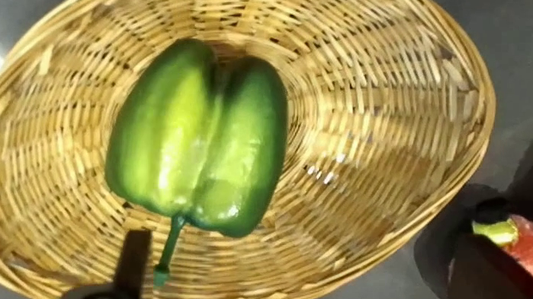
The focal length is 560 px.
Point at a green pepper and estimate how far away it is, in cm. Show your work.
Pixel: (197, 146)
Edges: (117, 194), (285, 94)
Size in pixels = √((285 − 117)² + (194 − 94)²) = 196 px
Real size ≈ 8.4 cm
Distance = focal length × real size ÷ size in pixels = 560 × 8.4 ÷ 196 = 24.0 cm
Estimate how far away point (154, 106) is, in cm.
22.9
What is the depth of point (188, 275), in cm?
29.8
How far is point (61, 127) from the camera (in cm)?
28.6
